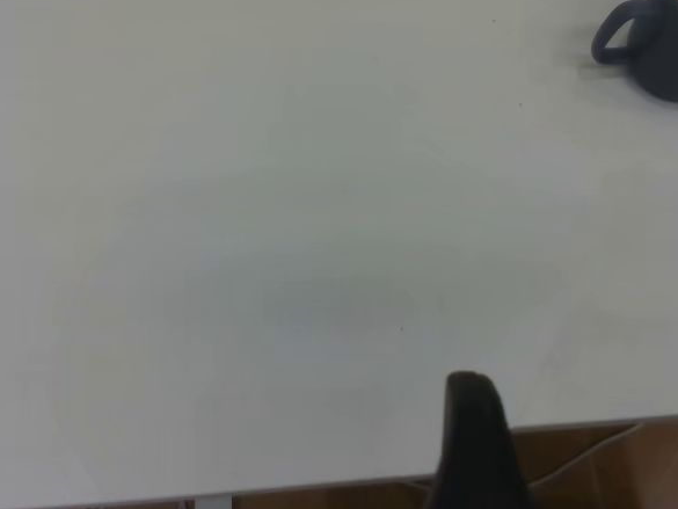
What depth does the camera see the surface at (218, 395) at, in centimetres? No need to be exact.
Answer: 47 cm
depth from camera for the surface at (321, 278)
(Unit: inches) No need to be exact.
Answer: 20 in
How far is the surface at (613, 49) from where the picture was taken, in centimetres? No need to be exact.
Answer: 56 cm
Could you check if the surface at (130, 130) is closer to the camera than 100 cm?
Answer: yes
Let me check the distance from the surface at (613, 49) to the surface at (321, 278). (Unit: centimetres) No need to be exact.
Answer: 29 cm
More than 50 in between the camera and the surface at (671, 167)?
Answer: no
